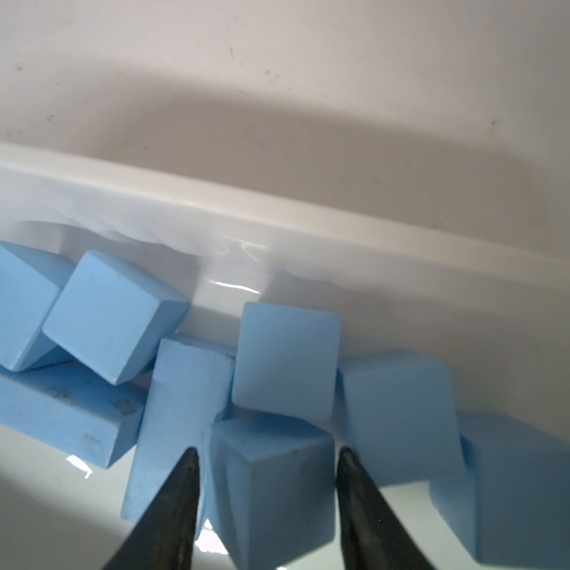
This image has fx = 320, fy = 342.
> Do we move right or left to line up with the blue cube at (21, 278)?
left
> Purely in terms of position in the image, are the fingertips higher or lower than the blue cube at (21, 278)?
lower
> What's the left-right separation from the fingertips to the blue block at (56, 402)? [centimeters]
left 6.7
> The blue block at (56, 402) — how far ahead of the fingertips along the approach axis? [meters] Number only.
0.011
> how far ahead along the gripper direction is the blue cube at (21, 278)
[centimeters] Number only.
3.1
